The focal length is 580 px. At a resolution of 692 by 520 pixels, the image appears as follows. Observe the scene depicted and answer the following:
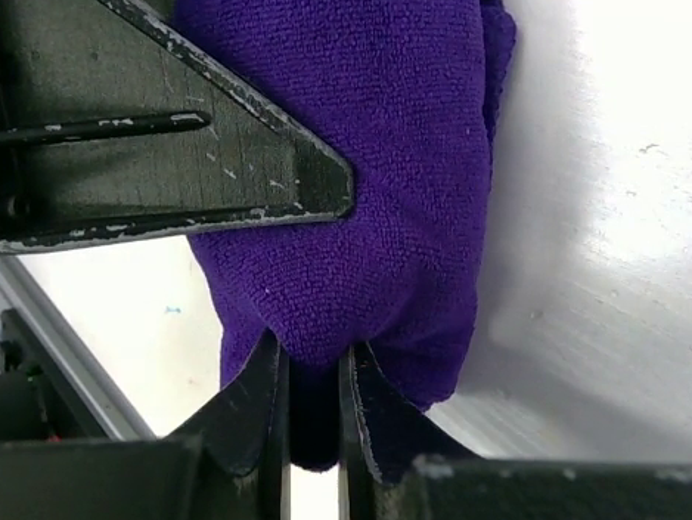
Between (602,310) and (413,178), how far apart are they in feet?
0.185

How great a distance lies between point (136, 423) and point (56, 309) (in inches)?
5.21

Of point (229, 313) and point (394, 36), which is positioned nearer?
point (394, 36)

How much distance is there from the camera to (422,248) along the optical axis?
13.2 cm

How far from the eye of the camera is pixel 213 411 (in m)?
0.090

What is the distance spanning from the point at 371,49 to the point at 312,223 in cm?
3.9

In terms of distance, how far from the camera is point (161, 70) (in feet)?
0.385

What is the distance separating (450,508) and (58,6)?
0.123 meters

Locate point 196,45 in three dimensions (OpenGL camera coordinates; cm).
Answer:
(-3.3, 4.8, -12.9)

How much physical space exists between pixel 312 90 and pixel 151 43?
1.34 inches

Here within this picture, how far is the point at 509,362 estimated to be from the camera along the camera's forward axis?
159 millimetres

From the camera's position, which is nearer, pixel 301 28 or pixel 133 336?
pixel 301 28

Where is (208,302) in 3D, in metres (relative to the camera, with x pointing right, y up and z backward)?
(-0.063, -0.019, -0.263)

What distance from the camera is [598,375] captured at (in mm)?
143

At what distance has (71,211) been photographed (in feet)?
0.419

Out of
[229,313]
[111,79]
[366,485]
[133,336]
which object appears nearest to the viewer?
[366,485]

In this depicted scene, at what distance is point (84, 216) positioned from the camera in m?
0.128

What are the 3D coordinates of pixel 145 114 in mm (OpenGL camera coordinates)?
(-42, 30, -120)

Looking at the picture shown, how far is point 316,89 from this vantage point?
12.5 centimetres

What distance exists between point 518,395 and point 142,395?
23.6cm

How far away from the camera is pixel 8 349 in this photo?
1.488 ft

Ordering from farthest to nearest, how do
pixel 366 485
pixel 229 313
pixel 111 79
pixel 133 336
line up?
pixel 133 336
pixel 229 313
pixel 111 79
pixel 366 485

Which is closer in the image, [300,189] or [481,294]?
[300,189]
